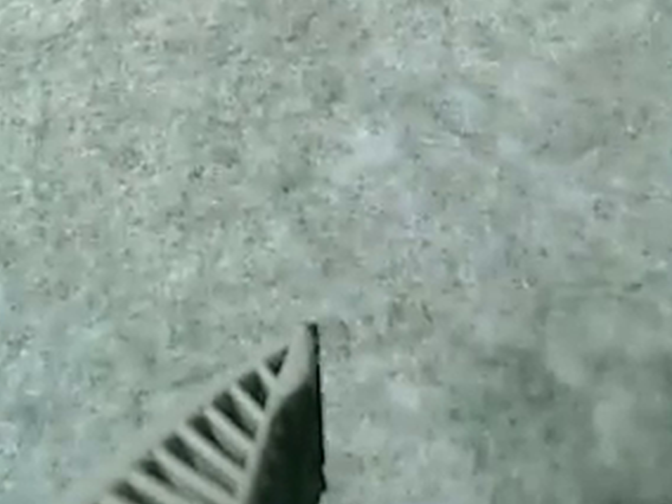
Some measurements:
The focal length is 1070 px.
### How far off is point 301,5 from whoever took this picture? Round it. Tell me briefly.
Its depth is about 19 centimeters.

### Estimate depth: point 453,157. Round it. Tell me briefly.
About 17 centimeters from the camera.

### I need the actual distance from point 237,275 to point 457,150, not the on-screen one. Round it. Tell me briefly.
The distance is about 4 centimeters.

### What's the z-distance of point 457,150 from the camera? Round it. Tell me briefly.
Somewhere near 17 centimeters.

